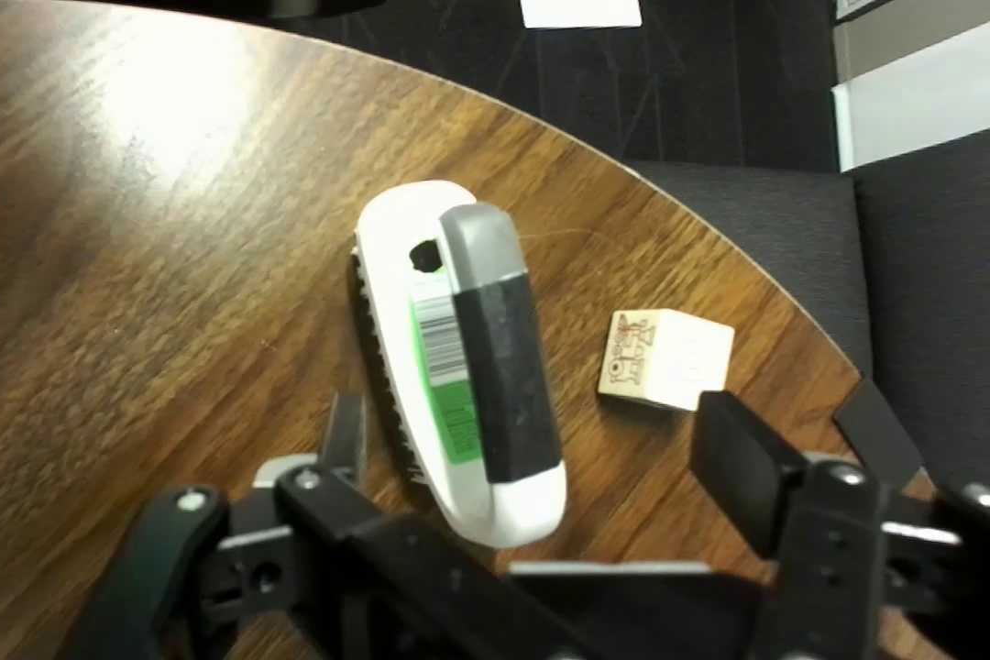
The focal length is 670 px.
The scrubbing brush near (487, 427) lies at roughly 6.5in from the camera.
